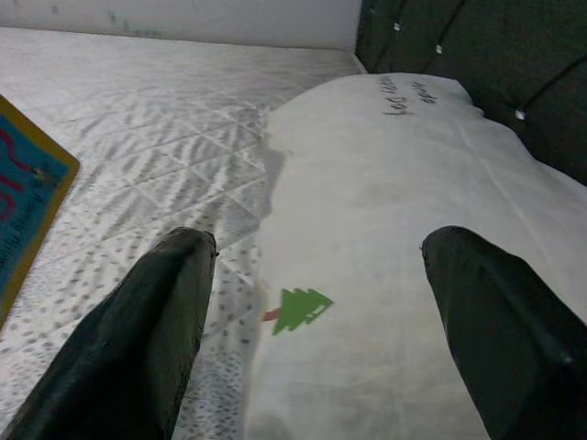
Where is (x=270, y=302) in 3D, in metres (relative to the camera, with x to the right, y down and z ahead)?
(-0.019, 0.069, 0.296)

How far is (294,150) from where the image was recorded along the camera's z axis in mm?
444

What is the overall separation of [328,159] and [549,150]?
0.246 metres

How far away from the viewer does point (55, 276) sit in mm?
420

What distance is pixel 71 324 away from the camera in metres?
0.374

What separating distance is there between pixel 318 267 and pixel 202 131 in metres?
0.536

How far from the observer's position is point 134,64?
3.408 feet

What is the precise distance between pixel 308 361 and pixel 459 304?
0.583ft

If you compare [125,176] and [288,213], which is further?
[125,176]

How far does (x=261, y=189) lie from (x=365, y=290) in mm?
366

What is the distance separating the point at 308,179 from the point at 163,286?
321 mm

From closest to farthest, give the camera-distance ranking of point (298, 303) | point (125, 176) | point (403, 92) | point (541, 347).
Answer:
point (541, 347), point (298, 303), point (403, 92), point (125, 176)

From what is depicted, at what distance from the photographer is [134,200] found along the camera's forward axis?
54.4 centimetres

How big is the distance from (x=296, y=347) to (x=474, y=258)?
19.5 centimetres

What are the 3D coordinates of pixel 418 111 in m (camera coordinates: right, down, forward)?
(0.139, -0.117, 0.416)

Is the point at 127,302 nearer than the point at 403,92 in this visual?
Yes

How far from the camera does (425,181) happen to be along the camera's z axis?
0.316 meters

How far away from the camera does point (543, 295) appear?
68mm

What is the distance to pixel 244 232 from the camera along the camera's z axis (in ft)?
1.681

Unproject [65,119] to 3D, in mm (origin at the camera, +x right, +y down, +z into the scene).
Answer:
(-455, -191, 739)

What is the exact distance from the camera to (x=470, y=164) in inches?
12.95

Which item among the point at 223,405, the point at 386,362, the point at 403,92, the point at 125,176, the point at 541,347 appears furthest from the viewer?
the point at 125,176
